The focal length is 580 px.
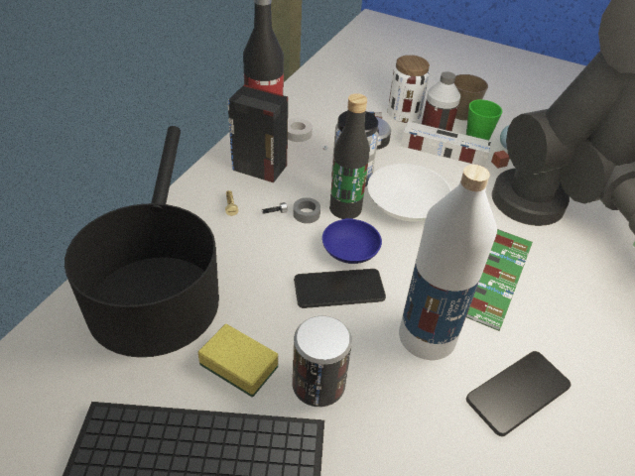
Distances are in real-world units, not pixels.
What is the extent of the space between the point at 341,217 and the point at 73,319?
0.468m

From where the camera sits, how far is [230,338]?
82.0 cm

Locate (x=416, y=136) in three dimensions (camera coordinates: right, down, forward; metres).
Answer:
(0.205, -0.211, 1.201)

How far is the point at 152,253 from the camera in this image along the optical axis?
953 millimetres

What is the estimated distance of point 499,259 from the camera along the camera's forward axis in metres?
0.989

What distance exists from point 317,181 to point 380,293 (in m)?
0.302

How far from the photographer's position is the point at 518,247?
1012 millimetres

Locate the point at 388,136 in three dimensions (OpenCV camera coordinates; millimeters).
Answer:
(148, -211, 1206)

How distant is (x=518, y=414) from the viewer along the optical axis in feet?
2.558

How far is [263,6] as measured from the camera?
1023 millimetres

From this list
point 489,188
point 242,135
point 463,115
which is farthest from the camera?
point 463,115

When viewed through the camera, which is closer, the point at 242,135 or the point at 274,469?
the point at 274,469

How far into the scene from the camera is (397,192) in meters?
1.112

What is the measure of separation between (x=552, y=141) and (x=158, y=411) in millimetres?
731

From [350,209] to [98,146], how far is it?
68.39 inches

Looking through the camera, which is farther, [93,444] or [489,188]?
[489,188]

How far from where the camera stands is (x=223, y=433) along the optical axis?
73.4 centimetres
